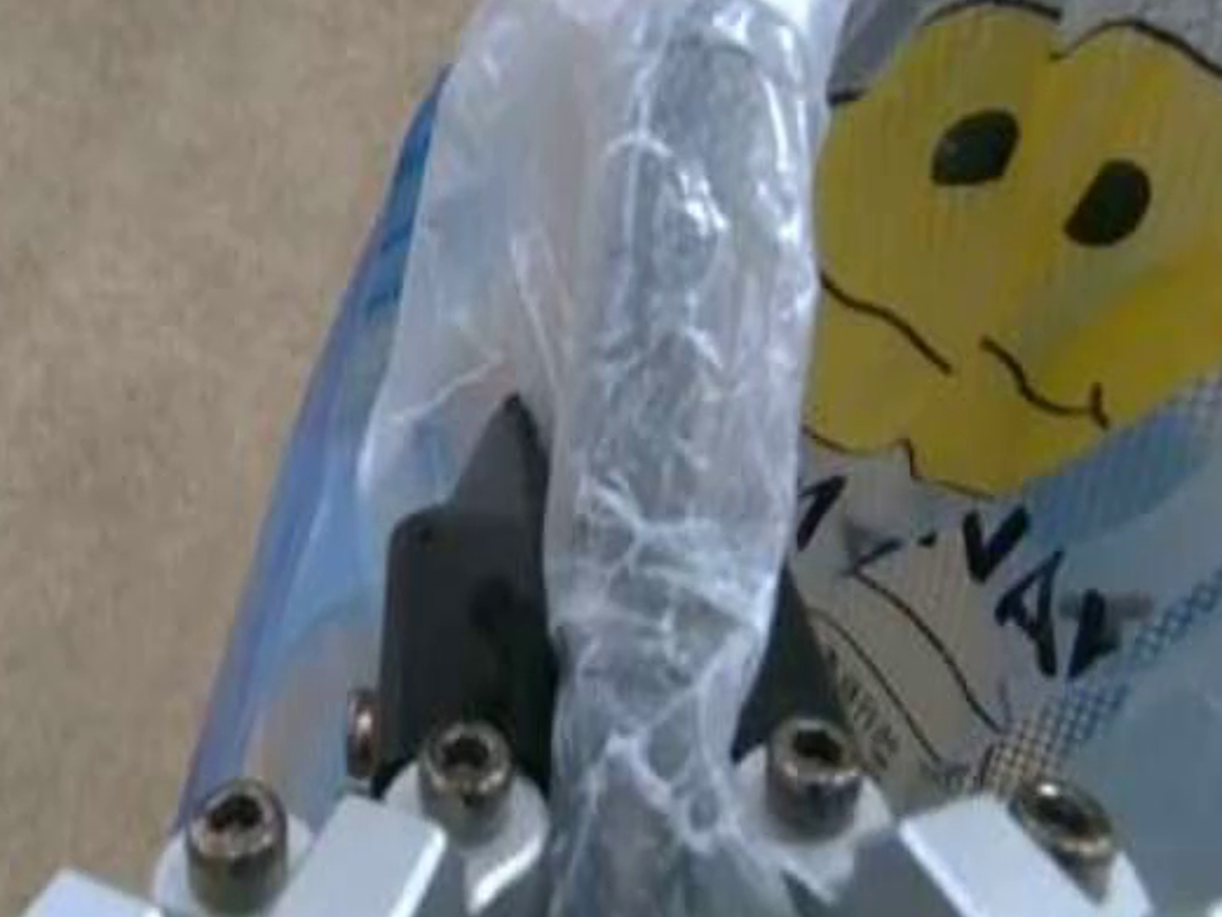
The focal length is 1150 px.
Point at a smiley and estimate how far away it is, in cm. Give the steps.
Pixel: (1049, 216)
Opposite edges: (1052, 471), (1070, 42)
Apparent span = √((1070 − 1052)² + (471 − 42)²) = 429 px
Actual span ≈ 7.2 cm
Distance = focal length × actual span / apparent span = 1150 × 7.2 / 429 = 19.3 cm
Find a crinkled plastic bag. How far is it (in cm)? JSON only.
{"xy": [1012, 69], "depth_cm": 17.1}
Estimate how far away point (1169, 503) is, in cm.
21.1
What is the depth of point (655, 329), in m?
0.104
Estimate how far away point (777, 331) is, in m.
0.104
